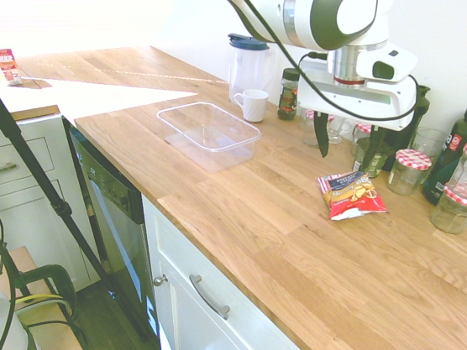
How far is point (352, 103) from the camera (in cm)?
53.4
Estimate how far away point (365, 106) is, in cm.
52.0
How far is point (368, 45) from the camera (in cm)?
45.8
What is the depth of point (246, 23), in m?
0.473
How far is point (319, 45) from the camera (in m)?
0.408
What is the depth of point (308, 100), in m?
0.587
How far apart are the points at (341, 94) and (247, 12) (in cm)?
19.7
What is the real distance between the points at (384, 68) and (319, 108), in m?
0.141
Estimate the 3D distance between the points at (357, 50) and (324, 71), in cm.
8.0
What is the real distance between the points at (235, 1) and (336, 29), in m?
0.148
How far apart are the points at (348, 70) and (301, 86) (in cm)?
11.1
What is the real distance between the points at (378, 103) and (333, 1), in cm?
18.7
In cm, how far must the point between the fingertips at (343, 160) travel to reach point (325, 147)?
4.4
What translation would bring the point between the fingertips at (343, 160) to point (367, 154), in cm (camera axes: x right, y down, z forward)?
2.6, -0.5, -5.5
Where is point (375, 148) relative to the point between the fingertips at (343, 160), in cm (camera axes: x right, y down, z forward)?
3.9, -1.4, -5.5
